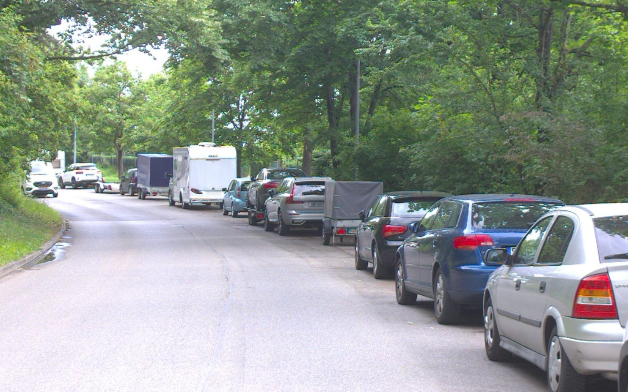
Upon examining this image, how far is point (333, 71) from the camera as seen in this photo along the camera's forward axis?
4512 cm

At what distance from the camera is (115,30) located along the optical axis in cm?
4650

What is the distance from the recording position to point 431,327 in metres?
15.9

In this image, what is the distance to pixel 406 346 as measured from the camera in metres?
14.0

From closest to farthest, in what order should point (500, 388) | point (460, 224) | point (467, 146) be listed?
point (500, 388), point (460, 224), point (467, 146)

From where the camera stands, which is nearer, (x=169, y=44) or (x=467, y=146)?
(x=467, y=146)

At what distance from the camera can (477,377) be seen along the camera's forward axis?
11.9 m

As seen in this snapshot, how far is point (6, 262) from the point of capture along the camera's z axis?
2420cm

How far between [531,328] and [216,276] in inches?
524

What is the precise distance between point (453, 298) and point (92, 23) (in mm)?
24657

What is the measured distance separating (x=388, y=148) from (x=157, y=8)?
760 cm

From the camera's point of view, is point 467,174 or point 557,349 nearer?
point 557,349

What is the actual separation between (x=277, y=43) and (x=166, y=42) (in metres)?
3.67

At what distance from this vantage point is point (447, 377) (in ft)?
39.0

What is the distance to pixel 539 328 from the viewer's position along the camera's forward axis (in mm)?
10878

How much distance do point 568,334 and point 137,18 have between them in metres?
32.4

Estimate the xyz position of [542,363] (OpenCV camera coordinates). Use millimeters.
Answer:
(1738, 1274, 11053)

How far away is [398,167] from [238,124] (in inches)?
1492

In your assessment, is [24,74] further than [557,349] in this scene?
Yes

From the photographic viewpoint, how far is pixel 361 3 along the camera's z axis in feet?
117

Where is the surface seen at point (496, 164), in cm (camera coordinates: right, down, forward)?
(346, -61, 2755)

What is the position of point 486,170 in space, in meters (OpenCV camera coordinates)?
(3.75, -0.56, 31.54)

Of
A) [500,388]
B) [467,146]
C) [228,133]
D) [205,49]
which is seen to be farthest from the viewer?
[228,133]
